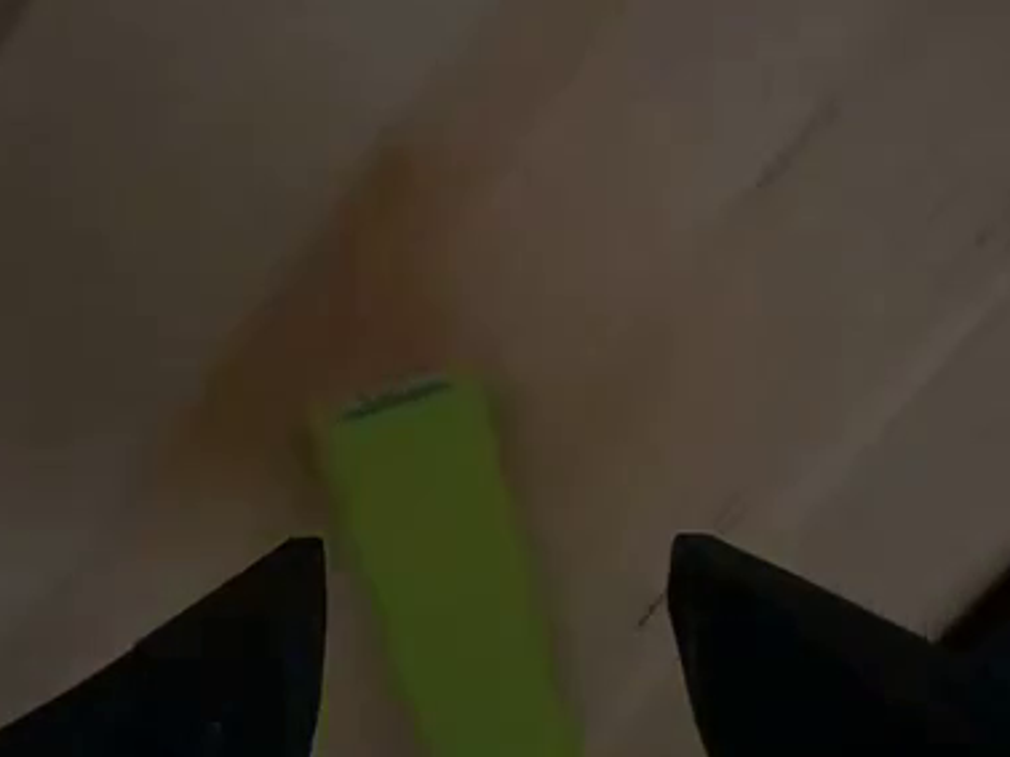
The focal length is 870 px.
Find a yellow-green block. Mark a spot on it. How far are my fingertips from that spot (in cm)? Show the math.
Where the fingertips would meet: at (500, 571), depth: about 11.0 cm
Yellow-green block: at (410, 448), depth: about 13.0 cm
Ahead = object depth - fingertip depth = 13.0 - 11.0 = 2.0 cm
Right of the fingertips: about -1.2 cm
Down from the fingertips: about -1.5 cm
Distance = sqrt(ahead^2 + right^2 + down^2) = sqrt(2.0^2 + (-1.2)^2 + (-1.5)^2) = 2.8 cm
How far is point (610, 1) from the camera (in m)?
0.127
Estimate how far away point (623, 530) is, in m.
0.153
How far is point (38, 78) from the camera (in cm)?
12.1
